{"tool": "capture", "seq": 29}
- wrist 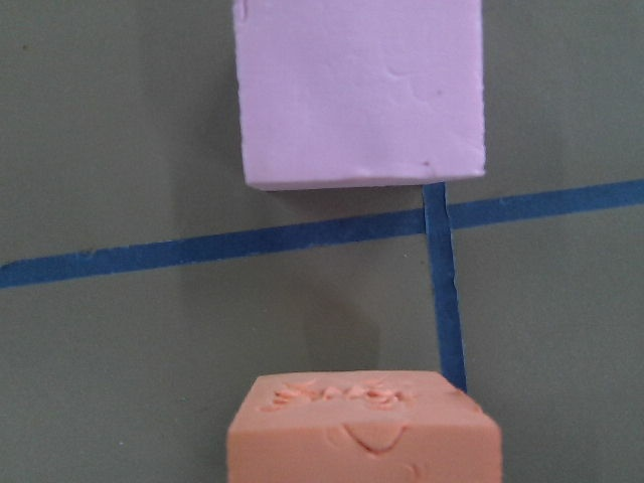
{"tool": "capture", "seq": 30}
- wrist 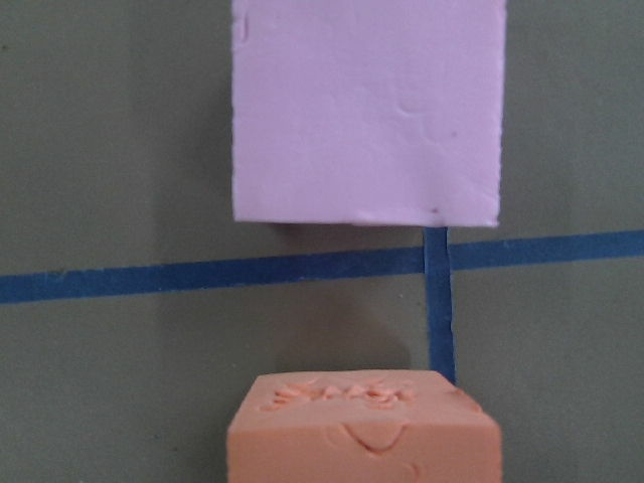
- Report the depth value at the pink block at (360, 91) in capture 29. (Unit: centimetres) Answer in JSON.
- {"result_cm": 11.8}
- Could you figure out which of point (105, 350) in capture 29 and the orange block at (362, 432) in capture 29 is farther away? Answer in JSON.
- {"result": "point (105, 350) in capture 29"}
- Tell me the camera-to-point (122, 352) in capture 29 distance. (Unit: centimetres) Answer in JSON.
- {"result_cm": 17.9}
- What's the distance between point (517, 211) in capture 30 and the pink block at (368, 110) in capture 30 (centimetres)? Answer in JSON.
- {"result_cm": 9.1}
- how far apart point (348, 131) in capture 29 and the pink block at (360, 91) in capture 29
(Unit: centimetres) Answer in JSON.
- {"result_cm": 1.0}
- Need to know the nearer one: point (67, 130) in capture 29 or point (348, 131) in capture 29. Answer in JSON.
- {"result": "point (348, 131) in capture 29"}
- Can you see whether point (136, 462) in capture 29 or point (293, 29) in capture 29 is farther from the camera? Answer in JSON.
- {"result": "point (136, 462) in capture 29"}
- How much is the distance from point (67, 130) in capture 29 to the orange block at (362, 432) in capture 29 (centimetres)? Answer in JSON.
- {"result_cm": 14.7}
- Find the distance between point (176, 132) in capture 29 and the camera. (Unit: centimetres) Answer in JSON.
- {"result_cm": 17.3}
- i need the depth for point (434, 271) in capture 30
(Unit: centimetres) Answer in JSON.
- {"result_cm": 17.0}
